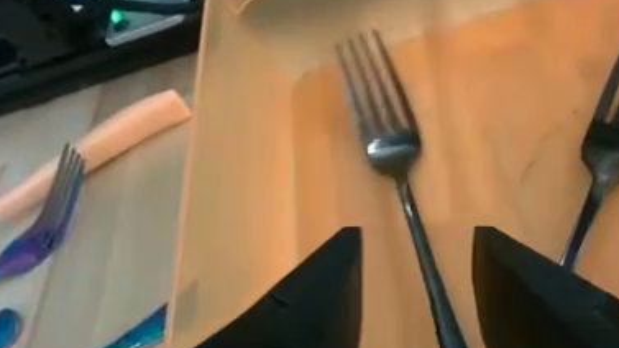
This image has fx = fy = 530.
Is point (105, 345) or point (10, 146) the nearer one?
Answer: point (105, 345)
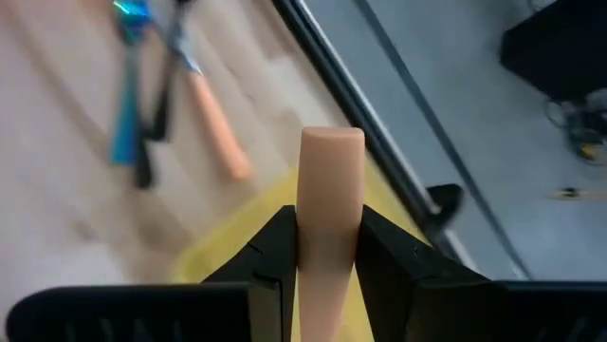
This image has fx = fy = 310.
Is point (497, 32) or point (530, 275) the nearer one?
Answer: point (530, 275)
